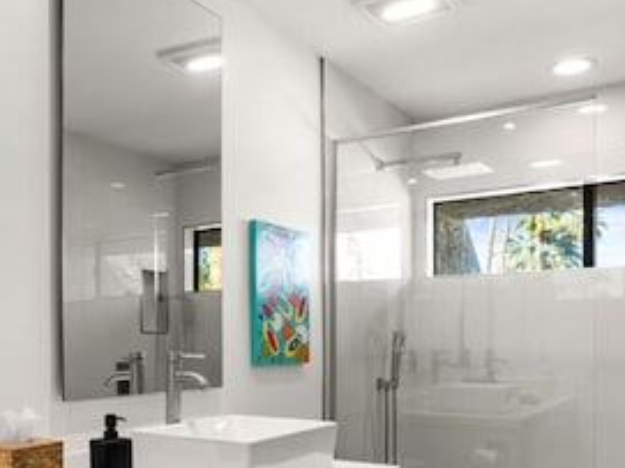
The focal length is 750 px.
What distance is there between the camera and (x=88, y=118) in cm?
192

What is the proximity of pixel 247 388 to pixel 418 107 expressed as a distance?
6.35 ft

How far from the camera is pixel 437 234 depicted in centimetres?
303

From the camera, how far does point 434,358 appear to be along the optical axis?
2995 millimetres

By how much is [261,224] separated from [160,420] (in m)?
0.85

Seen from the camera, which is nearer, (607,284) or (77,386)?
(77,386)

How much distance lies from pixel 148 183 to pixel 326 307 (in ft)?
4.02

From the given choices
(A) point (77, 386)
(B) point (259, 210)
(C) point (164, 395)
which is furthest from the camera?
(B) point (259, 210)

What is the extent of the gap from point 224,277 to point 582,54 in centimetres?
184

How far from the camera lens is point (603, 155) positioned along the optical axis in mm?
3490

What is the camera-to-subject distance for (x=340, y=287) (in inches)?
126

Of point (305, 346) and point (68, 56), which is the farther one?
point (305, 346)

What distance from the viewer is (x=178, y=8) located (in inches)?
91.8

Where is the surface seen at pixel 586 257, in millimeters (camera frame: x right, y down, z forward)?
(1104, 116, 3339)

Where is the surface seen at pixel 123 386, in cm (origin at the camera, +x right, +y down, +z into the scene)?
(-52, 42, 197)

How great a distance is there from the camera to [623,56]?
3.45m

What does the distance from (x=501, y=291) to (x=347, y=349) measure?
2.07 feet

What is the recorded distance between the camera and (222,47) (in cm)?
257

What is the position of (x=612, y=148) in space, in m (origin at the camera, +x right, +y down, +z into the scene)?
(1.27, -0.35, 3.62)

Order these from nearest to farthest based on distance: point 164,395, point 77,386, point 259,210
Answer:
point 77,386 → point 164,395 → point 259,210

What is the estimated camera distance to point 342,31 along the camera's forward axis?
301 centimetres

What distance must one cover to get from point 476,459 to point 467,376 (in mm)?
320

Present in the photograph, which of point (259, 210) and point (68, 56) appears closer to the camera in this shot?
point (68, 56)
